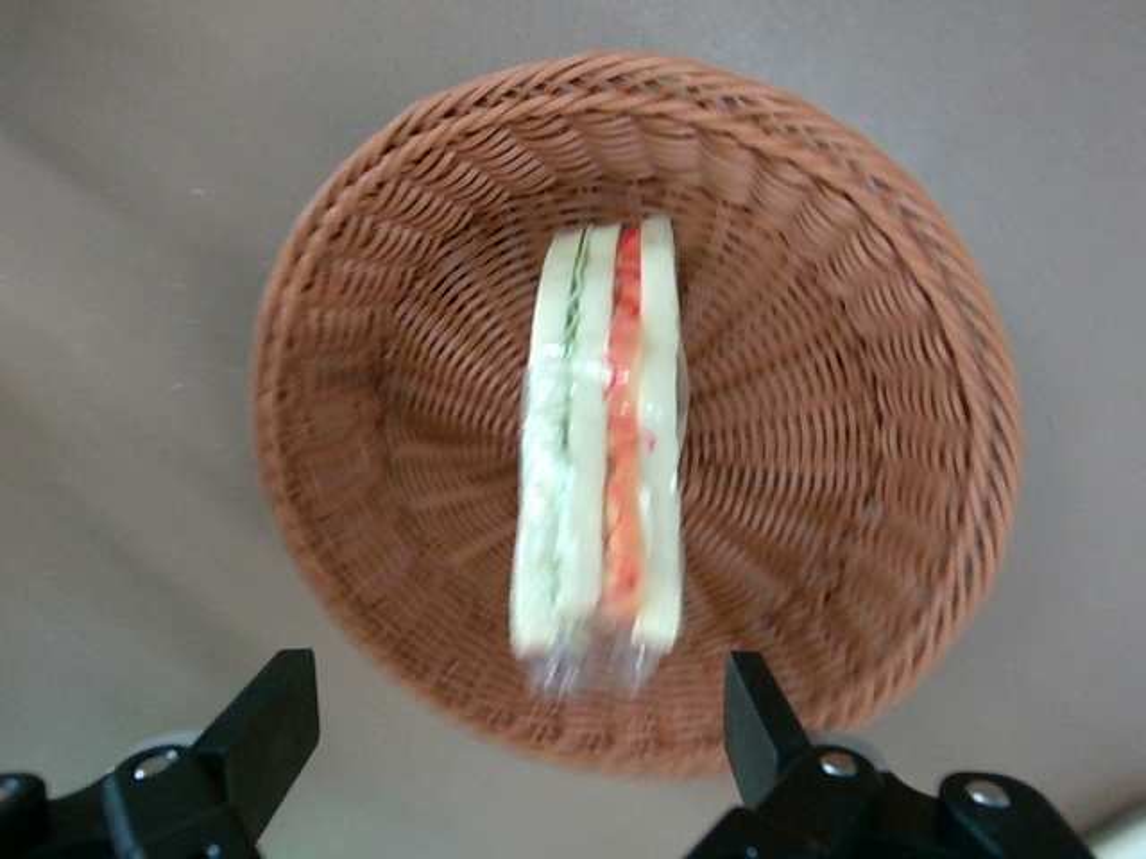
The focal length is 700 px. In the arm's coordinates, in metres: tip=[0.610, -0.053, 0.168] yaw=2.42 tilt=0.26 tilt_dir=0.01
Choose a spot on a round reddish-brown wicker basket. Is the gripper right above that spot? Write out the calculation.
Round reddish-brown wicker basket: pixel (849, 469)
Spot straight below the gripper: (563, 571)
Error right in the picture ≈ 0.098 m
Error up in the picture ≈ -0.006 m (as if seen from straight overhead; perspective puts the point's pixel above the landing spot)
Picture right, in the arm's axes = (cos(yaw), sin(yaw)) = (cos(2.42), sin(2.42)) = (-0.751, 0.661)
Picture up, in the arm's axes = (-sin(yaw), cos(yaw)) = (-0.661, -0.751)
Move = error right × picture right + error up × picture up = 0.098 × (-0.751, 0.661) + (-0.006) × (-0.661, -0.751) = (-0.070, 0.069) m
New position = tip + move = (0.610, -0.053) + (-0.070, 0.069) = (0.540, 0.016) m
Length of the move = √((-0.070)² + 0.069²) = 0.098 m
Lined up (within 0.02 m)? 0.098 ≥ 0.02, so no
